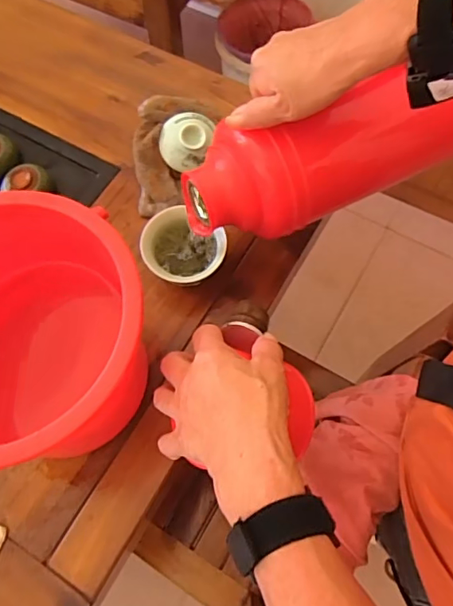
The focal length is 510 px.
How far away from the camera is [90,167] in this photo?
654 mm

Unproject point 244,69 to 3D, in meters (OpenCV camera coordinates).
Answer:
(0.048, -0.637, 1.370)

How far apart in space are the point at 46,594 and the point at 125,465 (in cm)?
12.9

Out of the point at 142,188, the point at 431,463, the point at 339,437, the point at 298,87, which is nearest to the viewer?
the point at 431,463

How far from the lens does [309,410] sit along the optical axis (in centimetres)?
40.9

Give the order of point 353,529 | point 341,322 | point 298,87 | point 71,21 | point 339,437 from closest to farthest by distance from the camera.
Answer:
1. point 298,87
2. point 353,529
3. point 339,437
4. point 71,21
5. point 341,322

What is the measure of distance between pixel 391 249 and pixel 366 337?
296 millimetres

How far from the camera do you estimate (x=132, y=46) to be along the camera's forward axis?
2.389 ft

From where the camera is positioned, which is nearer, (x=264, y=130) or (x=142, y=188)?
(x=264, y=130)

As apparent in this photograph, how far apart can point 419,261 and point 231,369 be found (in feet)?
3.877

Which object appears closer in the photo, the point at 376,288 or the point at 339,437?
the point at 339,437

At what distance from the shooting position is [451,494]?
33.1 cm

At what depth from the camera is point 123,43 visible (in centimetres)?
73.1

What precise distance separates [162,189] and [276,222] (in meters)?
0.181

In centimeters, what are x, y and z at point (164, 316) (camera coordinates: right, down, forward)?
(-7.1, 1.5, 58.3)

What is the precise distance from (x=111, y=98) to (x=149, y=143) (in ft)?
0.447

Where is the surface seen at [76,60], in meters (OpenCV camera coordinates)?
(-0.215, -0.348, 0.714)

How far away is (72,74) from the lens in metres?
0.706

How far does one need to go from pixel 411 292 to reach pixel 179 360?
3.560 ft

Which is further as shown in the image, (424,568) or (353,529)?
(353,529)

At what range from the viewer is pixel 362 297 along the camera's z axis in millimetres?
1340

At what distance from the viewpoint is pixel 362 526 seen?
43.6 centimetres

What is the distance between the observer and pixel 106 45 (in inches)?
28.79
